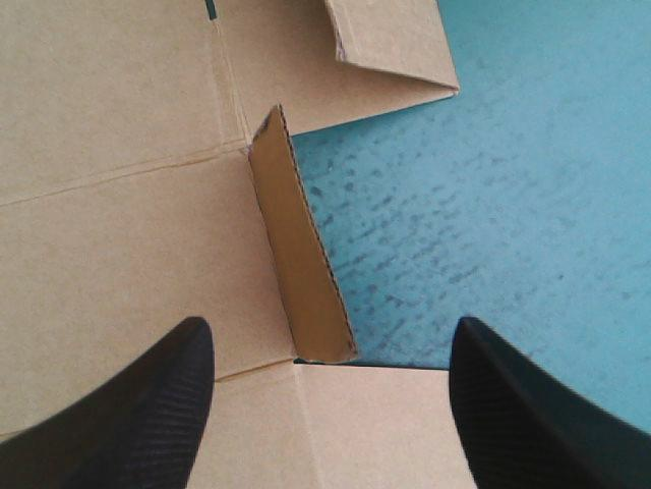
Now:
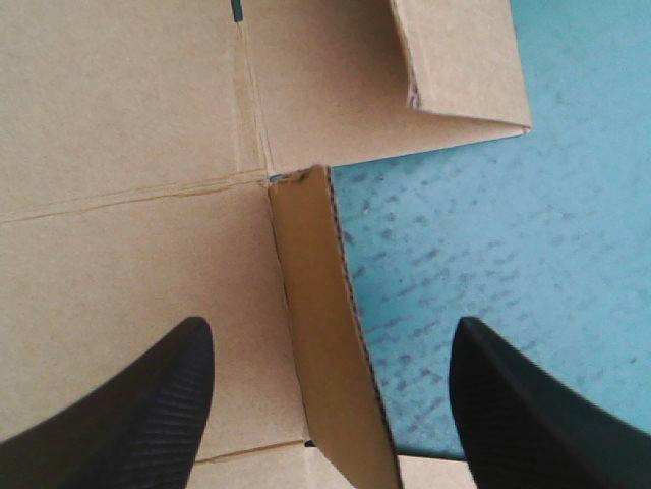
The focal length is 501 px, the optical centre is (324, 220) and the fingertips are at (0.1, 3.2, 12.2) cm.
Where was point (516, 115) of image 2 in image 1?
[439, 75]
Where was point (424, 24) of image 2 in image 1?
[347, 1]
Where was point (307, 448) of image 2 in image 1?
[296, 365]
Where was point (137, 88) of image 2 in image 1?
[135, 79]
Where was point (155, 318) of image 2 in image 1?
[163, 267]
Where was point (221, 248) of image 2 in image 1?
[213, 206]
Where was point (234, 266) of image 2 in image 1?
[225, 220]
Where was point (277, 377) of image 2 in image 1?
[266, 308]
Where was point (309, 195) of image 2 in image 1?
[273, 138]
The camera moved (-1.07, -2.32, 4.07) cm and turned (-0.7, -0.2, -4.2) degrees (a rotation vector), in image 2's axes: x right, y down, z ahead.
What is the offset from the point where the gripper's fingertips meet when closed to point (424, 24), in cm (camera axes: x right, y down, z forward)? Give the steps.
Same point in image 1: (347, 1)
Lens distortion: small
Corrected for the turn = (347, 1) rotated by (0.7, 0.2, 4.2) degrees = (365, -4)
Parallax in x = 365 − 424 = -59 px
Pixels from centre = 365 − 324 = 41 px
Depth = (focal length × move right − pixels from centre × move ahead) / parallax = (501 × (-1.07) − 41 × 4.07) / (-59) = (-536.07 − 166.87) / (-59) = -702.94 / (-59) = 11.9 cm
Right of the camera = (x − centre x) × depth / focal length = (424 − 324) × 11.9 / 501 = 2.4 cm
Down from the camera = (y − centre y) × depth / focal length = (24 − 220) × 11.9 / 501 = -4.7 cm
From the fingertips = (right, down, depth) − fingertips = (2.4, -4.7, 11.9) − (0.1, 3.2, 12.2) = (2.3, -7.9, -0.3) cm
Would the fingertips close on that exact spot? no
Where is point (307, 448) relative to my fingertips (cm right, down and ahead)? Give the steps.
Same point in image 1: (296, 365)
Lens distortion: small
Corrected for the turn = (296, 365) rotated by (0.7, 0.2, 4.2) degrees = (288, 356)
Parallax in y = 356 − 448 = -92 px
Pixels from centre = 356 − 220 = 136 px
Depth = (focal length × move down − pixels from centre × move ahead) / parallax = (501 × (-2.32) − 136 × 4.07) / (-92) = (-1162.32 − 553.52) / (-92) = -1715.84 / (-92) = 18.7 cm
Right of the camera = (x − centre x) × depth / focal length = (307 − 324) × 18.7 / 501 = -0.6 cm
Down from the camera = (y − centre y) × depth / focal length = (448 − 220) × 18.7 / 501 = 8.5 cm
From the fingertips = (right, down, depth) − fingertips = (-0.6, 8.5, 18.7) − (0.1, 3.2, 12.2) = (-0.7, 5.3, 6.5) cm
Would the fingertips close on that exact spot? no
